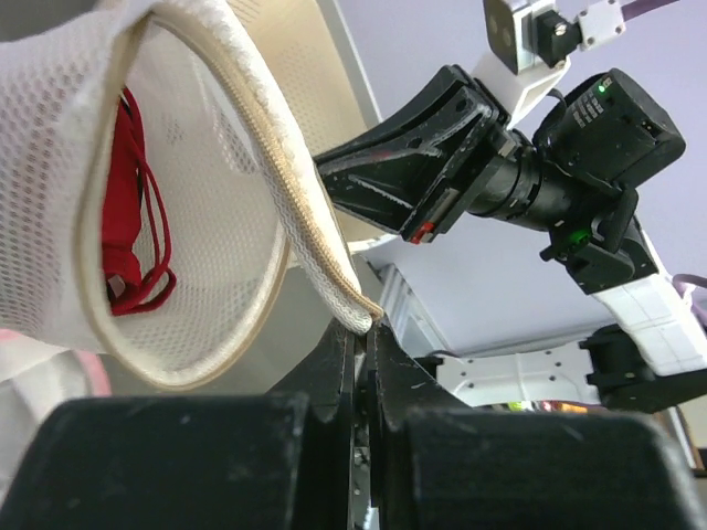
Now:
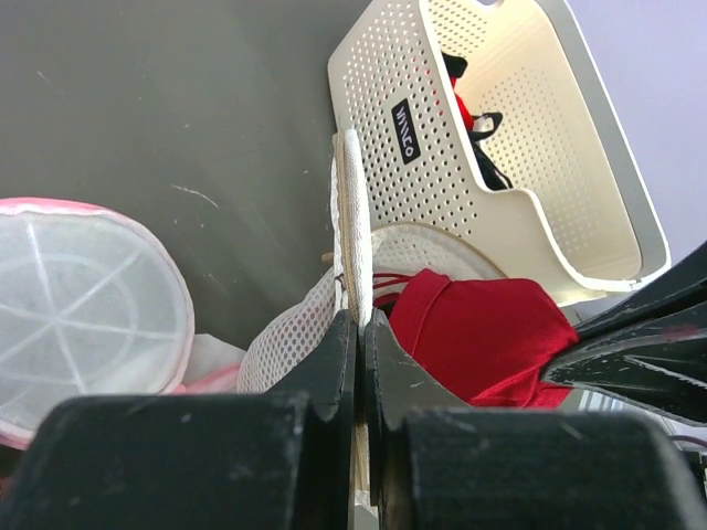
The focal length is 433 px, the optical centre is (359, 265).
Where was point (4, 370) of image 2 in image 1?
out of view
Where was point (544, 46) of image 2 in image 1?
[312, 24]
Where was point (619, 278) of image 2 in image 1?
[375, 234]
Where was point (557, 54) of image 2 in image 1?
[323, 33]
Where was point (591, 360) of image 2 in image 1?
moved
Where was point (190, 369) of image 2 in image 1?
out of view
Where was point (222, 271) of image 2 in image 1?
out of view
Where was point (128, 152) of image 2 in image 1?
out of view
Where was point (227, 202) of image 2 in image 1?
out of view
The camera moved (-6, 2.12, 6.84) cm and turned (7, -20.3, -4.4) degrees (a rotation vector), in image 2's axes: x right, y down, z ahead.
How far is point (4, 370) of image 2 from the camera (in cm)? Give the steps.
Match in image 1: out of view, so can't triangulate
Estimated depth ≈ 21.7 cm
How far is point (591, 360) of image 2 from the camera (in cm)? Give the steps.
Match in image 1: it moved, so can't triangulate
Estimated depth ≈ 19.3 cm
